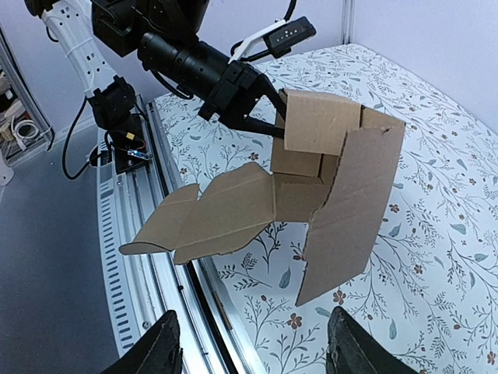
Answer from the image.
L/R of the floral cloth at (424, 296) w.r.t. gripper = right
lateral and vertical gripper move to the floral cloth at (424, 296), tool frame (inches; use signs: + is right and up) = [9.1, -6.4]
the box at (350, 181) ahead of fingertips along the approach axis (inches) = 1.8
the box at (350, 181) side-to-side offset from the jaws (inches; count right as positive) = 1.8
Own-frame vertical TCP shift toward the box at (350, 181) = up
